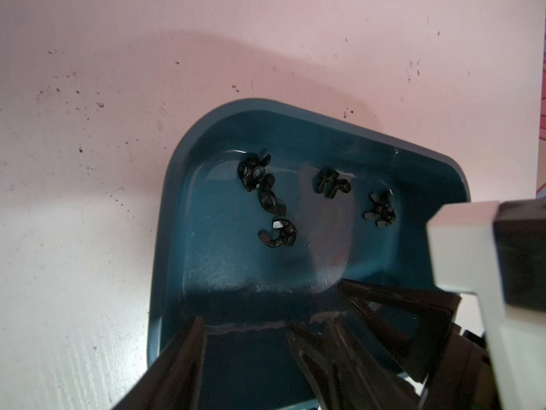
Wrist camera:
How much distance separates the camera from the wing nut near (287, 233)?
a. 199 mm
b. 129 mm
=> a
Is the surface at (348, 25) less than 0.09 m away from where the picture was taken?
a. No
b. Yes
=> a
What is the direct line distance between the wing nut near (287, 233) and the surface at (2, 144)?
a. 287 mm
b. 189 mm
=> b
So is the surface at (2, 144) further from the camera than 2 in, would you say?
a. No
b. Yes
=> b
